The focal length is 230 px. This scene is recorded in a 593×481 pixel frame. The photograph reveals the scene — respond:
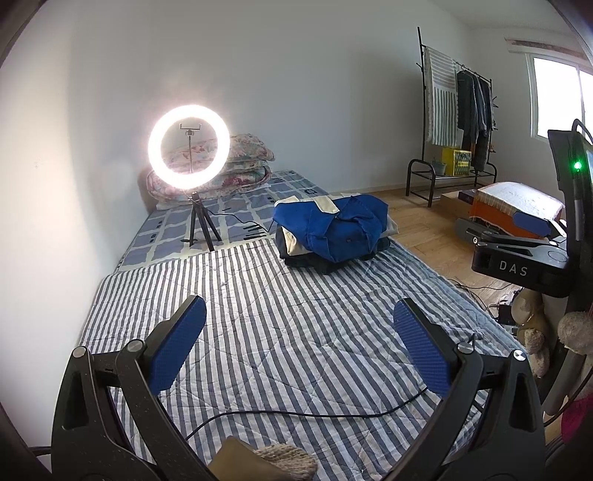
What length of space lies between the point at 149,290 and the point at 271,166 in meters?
1.444

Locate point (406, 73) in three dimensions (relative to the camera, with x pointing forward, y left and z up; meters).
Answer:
(1.747, -1.135, 1.708)

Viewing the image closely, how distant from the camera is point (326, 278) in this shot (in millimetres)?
581

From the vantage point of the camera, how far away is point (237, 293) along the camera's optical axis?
0.547m

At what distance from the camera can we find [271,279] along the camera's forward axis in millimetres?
593

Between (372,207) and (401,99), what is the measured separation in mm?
1982

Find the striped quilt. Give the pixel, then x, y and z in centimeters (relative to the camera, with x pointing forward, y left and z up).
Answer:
(282, 325), at (45.4, 3.2, -18.7)

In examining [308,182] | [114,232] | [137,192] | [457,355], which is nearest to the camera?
[457,355]

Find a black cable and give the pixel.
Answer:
(315,416)

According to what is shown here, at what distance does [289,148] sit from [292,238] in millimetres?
1374

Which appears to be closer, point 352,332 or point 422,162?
point 352,332

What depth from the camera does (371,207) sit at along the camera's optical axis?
0.671 metres

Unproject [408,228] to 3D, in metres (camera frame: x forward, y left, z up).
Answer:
(1.497, -0.786, 0.052)

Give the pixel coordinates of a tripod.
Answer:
(191, 148)

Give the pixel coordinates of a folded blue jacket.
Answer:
(334, 226)

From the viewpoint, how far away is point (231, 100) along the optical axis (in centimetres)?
146.9

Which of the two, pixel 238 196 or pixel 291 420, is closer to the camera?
pixel 291 420

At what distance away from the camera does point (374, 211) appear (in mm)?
656

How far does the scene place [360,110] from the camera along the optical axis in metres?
1.822

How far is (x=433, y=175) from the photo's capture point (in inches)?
68.34

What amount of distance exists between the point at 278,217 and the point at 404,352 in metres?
0.491
